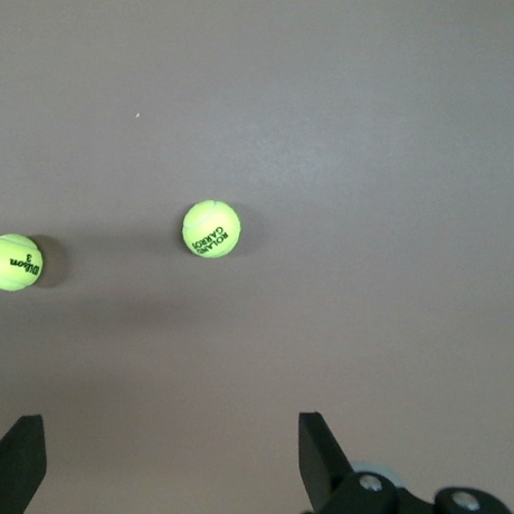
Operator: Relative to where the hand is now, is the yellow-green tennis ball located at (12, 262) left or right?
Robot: left
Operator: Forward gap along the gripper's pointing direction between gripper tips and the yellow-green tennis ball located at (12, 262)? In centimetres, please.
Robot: 34.0 centimetres
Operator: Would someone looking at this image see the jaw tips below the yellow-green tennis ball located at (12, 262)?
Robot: yes
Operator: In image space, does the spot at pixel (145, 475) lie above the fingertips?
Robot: no
